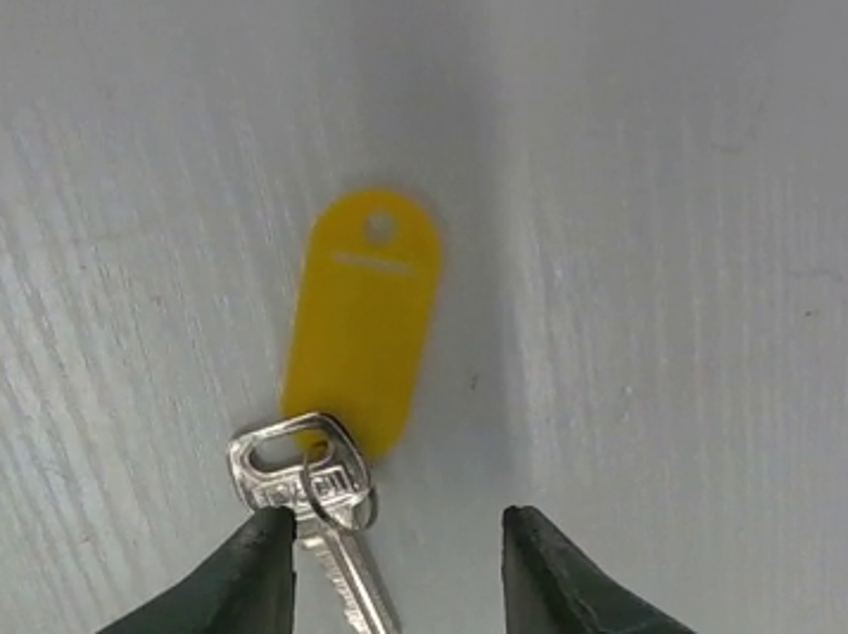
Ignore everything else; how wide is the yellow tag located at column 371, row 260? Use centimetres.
About 2.2 cm.
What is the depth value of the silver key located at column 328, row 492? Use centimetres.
It's roughly 16.9 cm from the lens.
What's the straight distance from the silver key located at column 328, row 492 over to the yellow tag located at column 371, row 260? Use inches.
The distance is about 1.7 in.
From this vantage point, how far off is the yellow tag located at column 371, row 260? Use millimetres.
Looks like 155 mm.
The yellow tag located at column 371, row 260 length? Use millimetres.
Approximately 40 mm.
